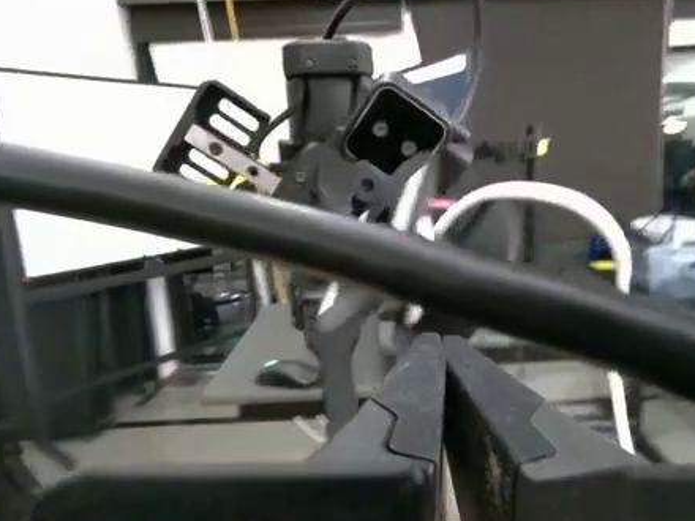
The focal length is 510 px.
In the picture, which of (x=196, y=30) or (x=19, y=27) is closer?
(x=19, y=27)

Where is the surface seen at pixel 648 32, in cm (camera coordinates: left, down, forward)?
(-175.4, -133.3, 282.6)

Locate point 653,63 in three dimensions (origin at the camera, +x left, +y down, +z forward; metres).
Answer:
(-1.797, -1.158, 2.847)

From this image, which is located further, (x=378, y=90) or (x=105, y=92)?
(x=105, y=92)

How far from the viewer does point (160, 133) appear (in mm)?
2717

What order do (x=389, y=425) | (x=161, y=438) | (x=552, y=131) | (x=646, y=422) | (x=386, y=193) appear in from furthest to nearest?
(x=552, y=131) > (x=161, y=438) > (x=646, y=422) > (x=386, y=193) > (x=389, y=425)

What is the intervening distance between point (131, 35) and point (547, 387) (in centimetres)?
325.1

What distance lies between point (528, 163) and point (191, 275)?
8.834ft

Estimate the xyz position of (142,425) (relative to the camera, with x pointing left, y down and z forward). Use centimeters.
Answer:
(106.3, 86.6, 275.4)

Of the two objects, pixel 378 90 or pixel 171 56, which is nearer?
pixel 378 90

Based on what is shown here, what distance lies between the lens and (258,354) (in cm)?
109.7

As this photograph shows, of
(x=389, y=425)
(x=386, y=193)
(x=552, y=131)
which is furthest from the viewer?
(x=552, y=131)

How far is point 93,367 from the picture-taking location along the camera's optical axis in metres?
2.645

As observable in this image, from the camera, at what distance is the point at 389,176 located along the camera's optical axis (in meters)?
0.260

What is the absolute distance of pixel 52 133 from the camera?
2.344m

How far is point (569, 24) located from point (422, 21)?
87.0cm

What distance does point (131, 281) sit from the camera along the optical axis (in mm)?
2746

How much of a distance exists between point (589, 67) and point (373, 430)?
335.5 centimetres

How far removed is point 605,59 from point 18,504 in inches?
129.69

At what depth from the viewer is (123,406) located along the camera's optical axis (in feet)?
9.566

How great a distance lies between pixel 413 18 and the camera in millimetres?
3132

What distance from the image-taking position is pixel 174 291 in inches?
129.91

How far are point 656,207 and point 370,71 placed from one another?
320.3 cm
